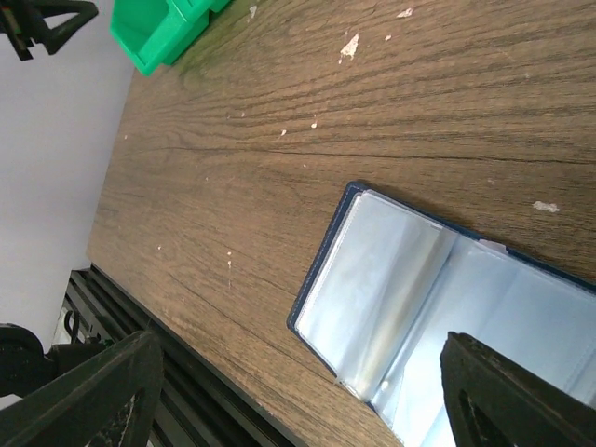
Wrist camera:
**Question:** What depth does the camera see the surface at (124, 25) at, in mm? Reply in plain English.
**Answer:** Measured from the camera, the surface at (124, 25) is 460 mm away.

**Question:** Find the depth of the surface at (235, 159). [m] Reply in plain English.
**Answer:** The surface at (235, 159) is at a depth of 0.331 m.

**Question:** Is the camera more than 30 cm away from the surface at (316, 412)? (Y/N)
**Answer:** N

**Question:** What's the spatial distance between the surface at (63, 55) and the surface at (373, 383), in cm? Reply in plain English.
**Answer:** The surface at (373, 383) lies at a distance from the surface at (63, 55) of about 69.6 cm.

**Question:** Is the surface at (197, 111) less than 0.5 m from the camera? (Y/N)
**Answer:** Y

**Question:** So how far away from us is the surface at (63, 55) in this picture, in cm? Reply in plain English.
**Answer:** From where the picture was taken, the surface at (63, 55) is about 59.7 cm away.

